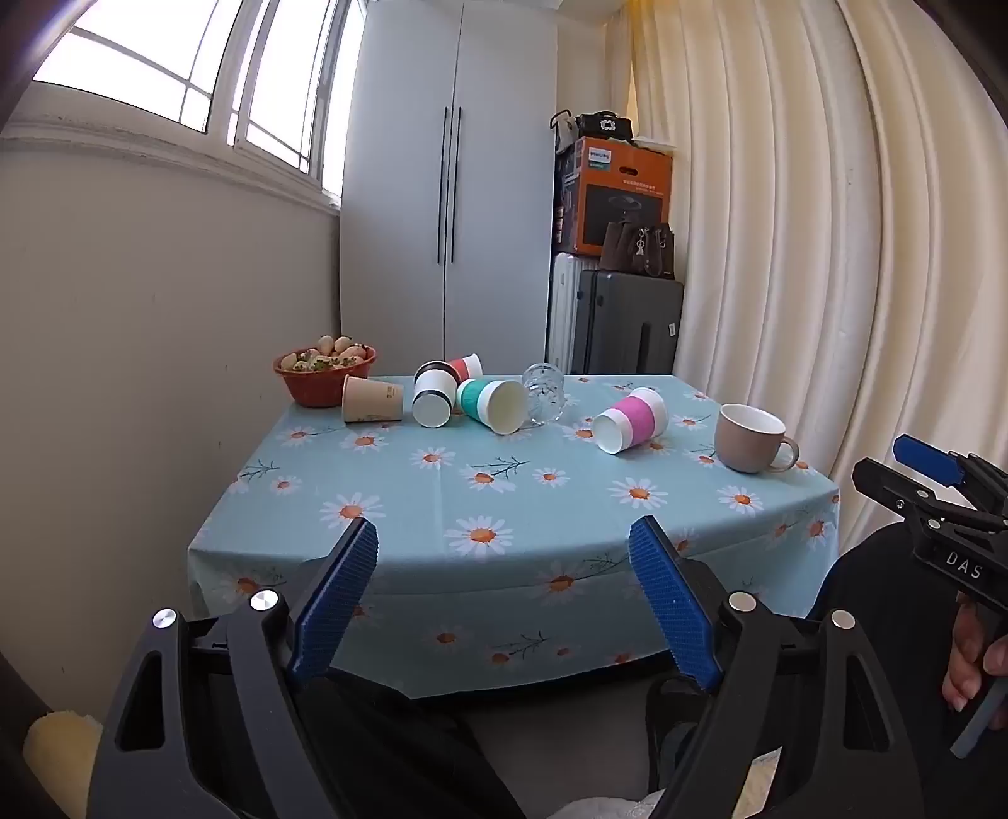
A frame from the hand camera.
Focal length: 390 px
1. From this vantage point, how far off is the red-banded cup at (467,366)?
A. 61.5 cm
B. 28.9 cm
A.
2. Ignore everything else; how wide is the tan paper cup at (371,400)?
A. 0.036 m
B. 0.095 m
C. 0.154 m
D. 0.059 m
D.
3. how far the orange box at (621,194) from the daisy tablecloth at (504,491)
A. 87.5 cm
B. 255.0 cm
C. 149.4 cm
C.
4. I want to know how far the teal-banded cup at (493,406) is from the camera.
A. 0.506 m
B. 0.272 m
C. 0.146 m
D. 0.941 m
A.
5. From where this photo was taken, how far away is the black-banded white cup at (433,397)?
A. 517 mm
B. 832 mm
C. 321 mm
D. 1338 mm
A.
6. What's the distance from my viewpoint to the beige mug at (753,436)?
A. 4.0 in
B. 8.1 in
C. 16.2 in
C.
